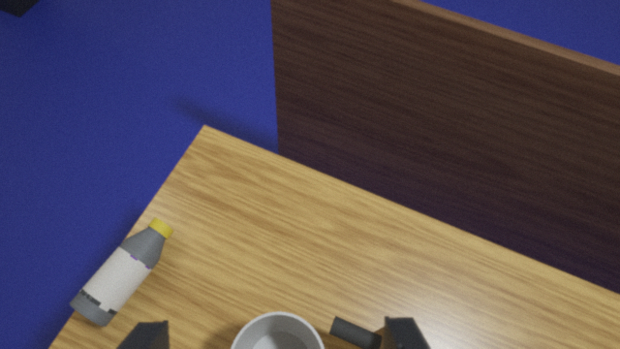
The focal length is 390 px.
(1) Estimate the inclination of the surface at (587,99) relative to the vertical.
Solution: roughly 0°
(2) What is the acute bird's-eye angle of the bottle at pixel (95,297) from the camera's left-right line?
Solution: roughly 59°
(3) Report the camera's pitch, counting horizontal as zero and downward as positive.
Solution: roughly 62°
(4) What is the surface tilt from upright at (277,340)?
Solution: roughly 90°
